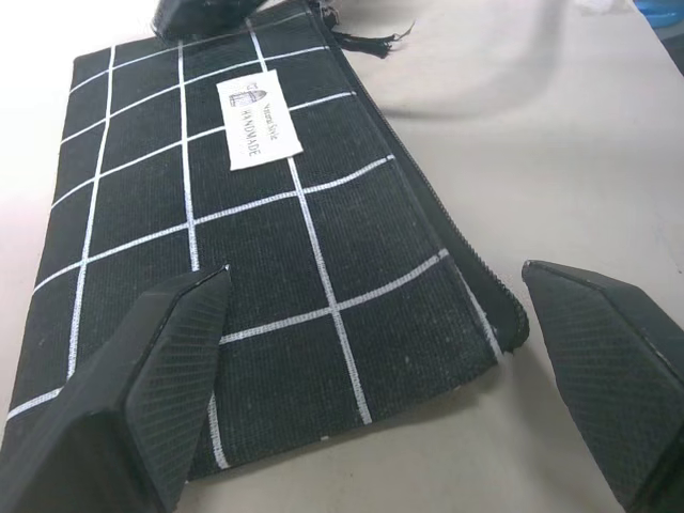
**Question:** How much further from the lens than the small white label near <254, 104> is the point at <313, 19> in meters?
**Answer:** 0.036

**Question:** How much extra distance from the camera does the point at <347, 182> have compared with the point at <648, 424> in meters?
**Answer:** 0.063

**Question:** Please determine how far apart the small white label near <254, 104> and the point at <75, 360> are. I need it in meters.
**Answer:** 0.101

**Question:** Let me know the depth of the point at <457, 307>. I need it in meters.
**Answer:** 0.099

